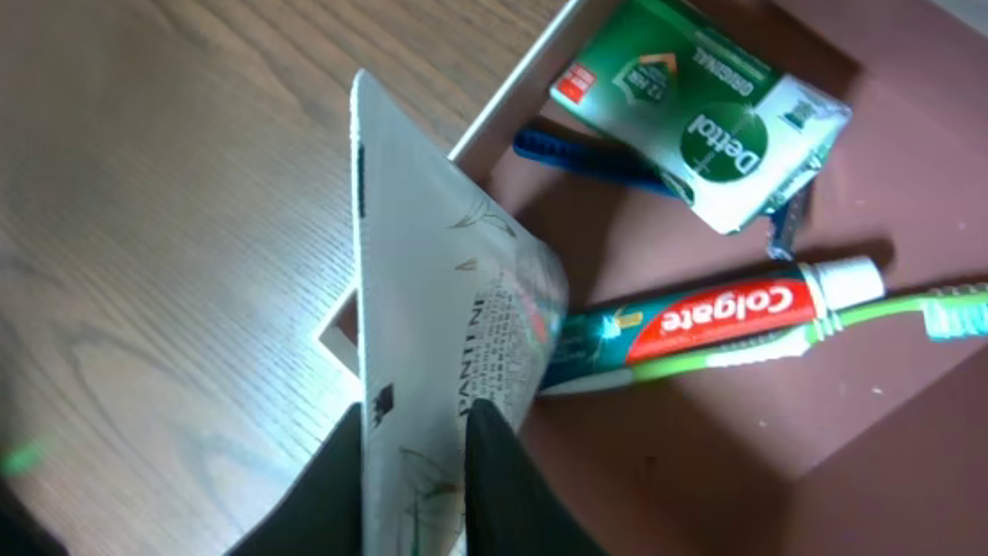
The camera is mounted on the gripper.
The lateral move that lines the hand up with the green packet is 10.3 centimeters to the right.
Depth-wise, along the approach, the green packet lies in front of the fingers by 12.4 centimeters.
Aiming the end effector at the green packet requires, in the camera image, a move up.
